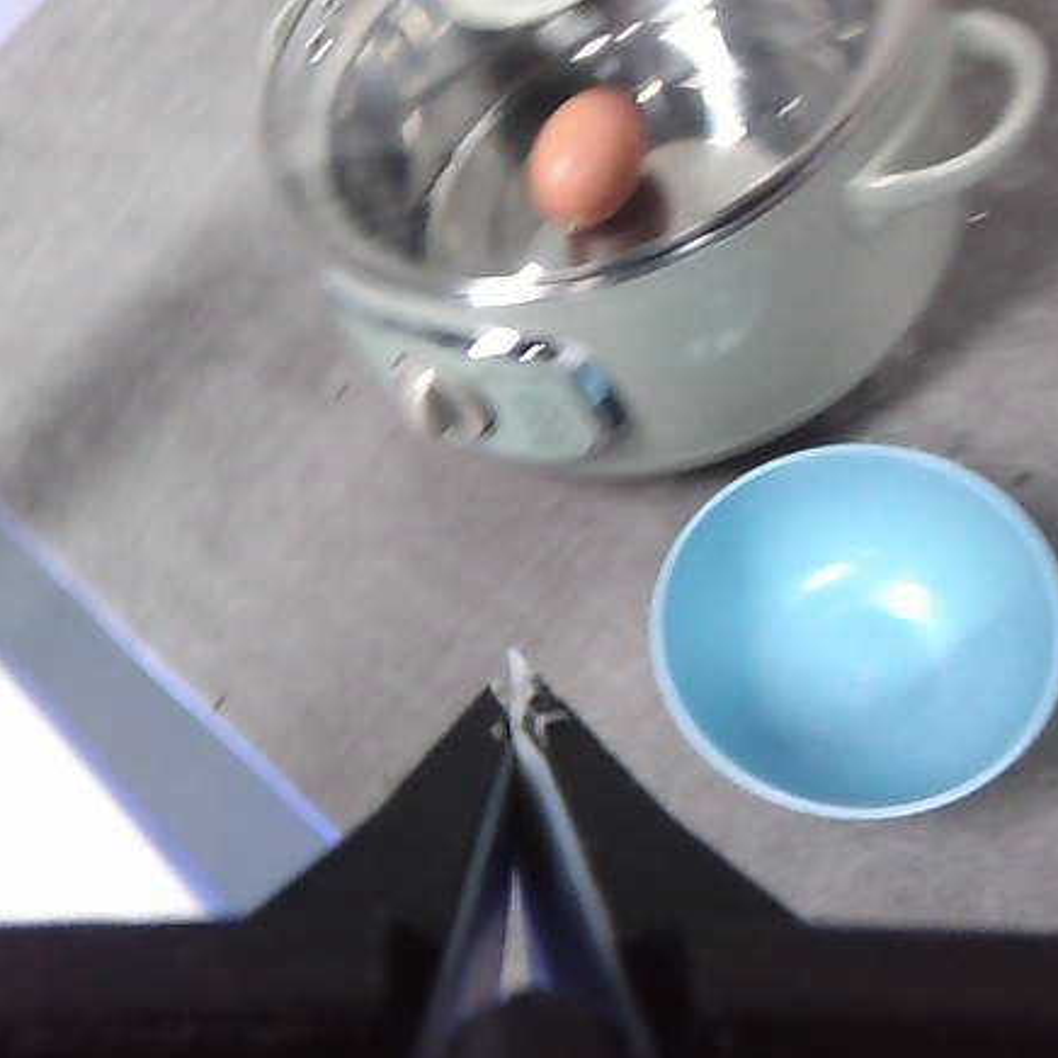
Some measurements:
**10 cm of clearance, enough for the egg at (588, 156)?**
yes

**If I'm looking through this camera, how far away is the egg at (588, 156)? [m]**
0.417 m

